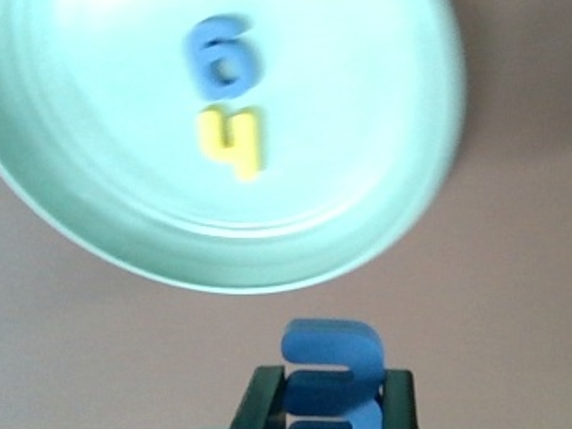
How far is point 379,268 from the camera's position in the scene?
31.7 centimetres

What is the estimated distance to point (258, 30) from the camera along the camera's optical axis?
0.835ft

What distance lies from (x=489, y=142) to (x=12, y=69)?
0.202 m

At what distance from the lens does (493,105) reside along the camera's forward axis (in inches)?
10.07

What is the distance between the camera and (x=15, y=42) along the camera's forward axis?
27.5 cm

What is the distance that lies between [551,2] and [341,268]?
0.461ft

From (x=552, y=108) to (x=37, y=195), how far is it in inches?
8.86

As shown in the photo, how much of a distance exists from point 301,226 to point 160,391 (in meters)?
0.164

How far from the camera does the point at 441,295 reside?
1.049 ft

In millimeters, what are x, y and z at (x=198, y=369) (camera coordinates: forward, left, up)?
(385, 49, -89)

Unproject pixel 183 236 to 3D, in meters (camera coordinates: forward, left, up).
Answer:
(0.317, 0.048, -0.010)

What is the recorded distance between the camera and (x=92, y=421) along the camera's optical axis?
43.2cm

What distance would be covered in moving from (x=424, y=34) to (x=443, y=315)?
0.157 meters

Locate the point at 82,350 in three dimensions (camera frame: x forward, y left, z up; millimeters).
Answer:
(393, 116, -78)

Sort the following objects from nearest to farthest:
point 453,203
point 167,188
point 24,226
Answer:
1. point 453,203
2. point 167,188
3. point 24,226

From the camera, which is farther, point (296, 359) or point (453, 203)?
point (453, 203)

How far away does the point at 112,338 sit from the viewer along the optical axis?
1.256ft

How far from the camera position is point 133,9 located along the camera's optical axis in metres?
0.261

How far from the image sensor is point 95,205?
0.311 meters

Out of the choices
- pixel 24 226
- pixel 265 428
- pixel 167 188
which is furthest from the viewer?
pixel 24 226

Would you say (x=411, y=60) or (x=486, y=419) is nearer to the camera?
(x=411, y=60)

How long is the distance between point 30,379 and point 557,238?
1.052ft
